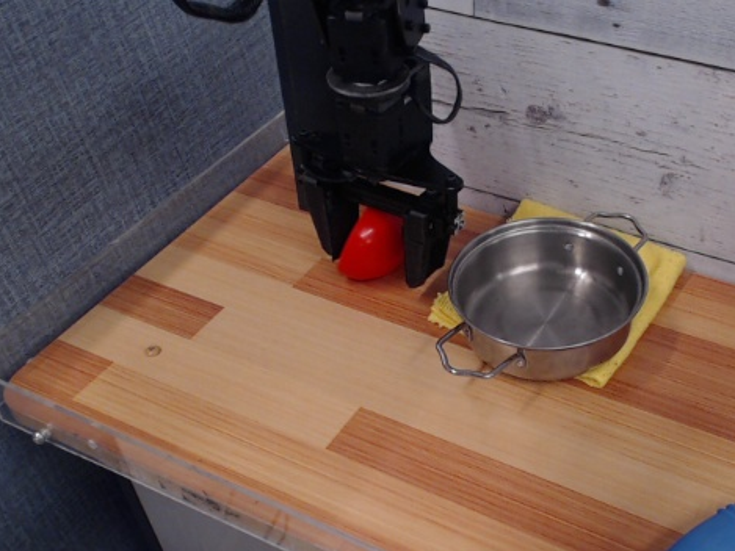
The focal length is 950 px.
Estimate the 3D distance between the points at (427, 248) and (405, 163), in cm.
4.5
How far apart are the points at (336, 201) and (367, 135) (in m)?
0.068
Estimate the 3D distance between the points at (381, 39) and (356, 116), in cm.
4.4
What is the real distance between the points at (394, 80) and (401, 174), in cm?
4.8
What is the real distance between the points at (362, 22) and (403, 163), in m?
0.077
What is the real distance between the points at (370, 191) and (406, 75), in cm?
6.8
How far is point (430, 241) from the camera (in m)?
0.497
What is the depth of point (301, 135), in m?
0.509
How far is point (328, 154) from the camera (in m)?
0.499
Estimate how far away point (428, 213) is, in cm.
48.4
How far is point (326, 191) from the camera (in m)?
0.515
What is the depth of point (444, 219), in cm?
49.1
